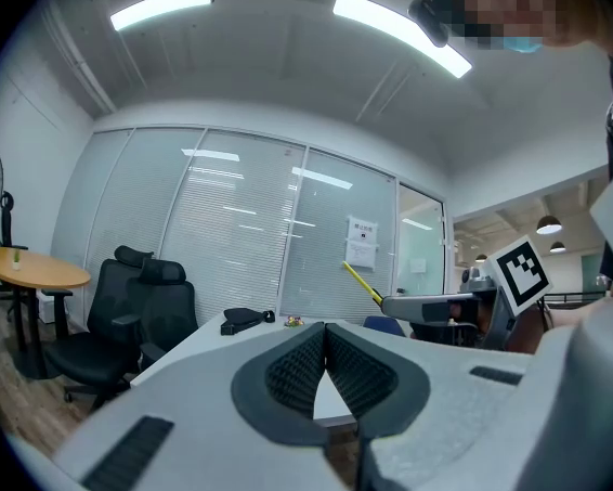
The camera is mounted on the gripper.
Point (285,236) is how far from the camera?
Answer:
Roughly 1.356m from the viewpoint.
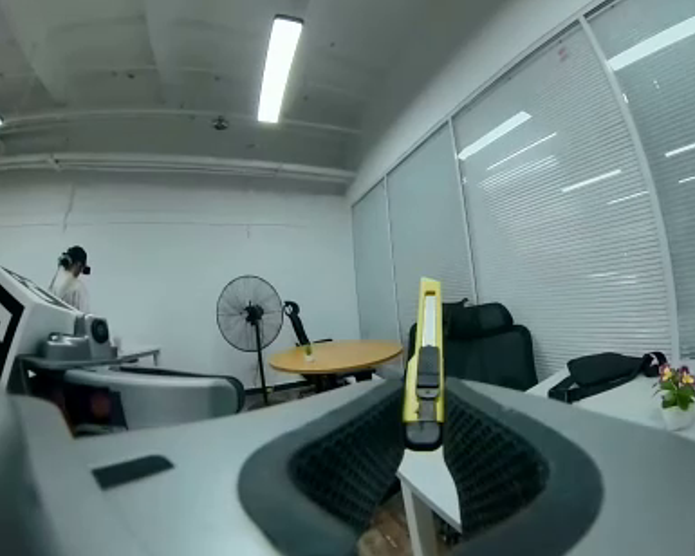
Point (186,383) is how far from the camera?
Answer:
Roughly 0.153m from the viewpoint.
